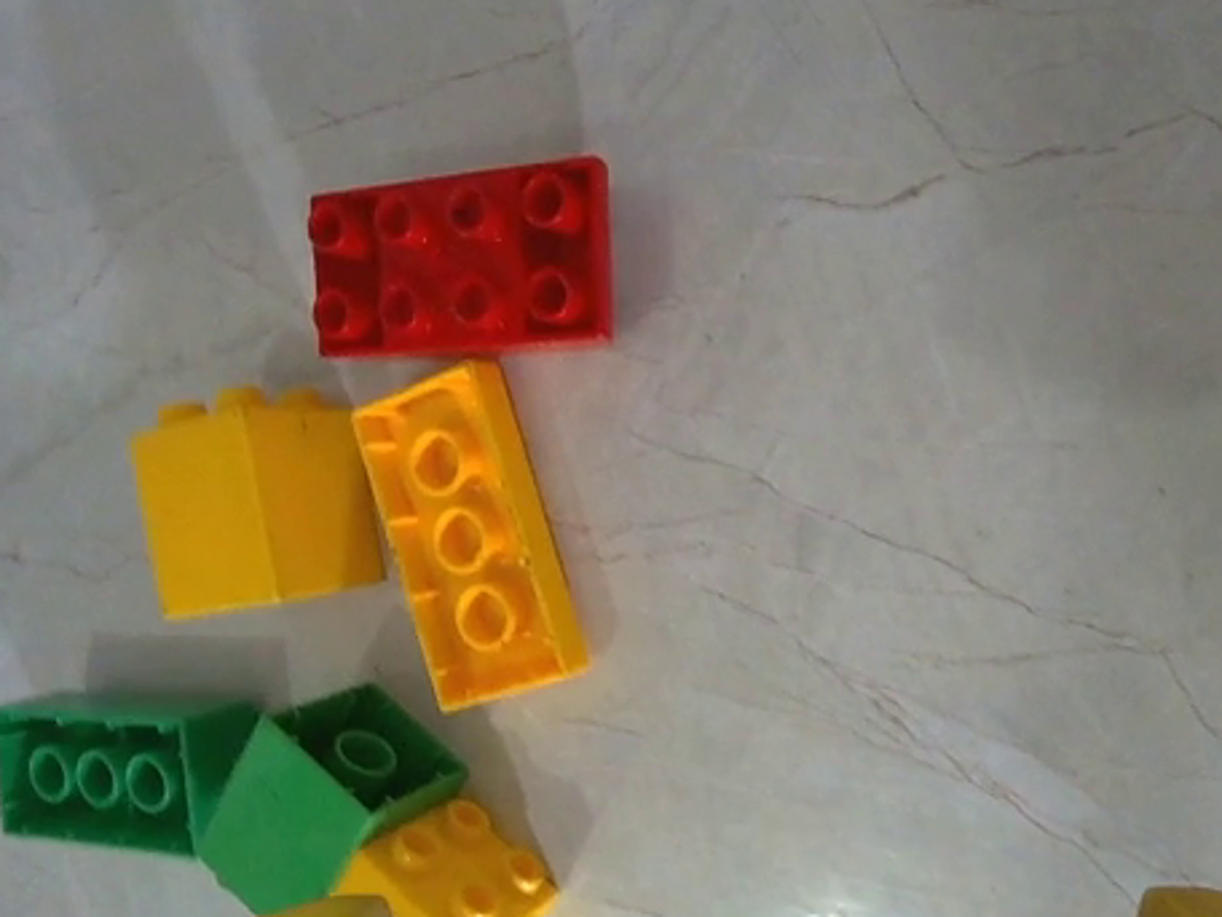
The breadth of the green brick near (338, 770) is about 1.2 in.
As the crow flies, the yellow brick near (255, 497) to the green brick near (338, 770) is 2.2 in.
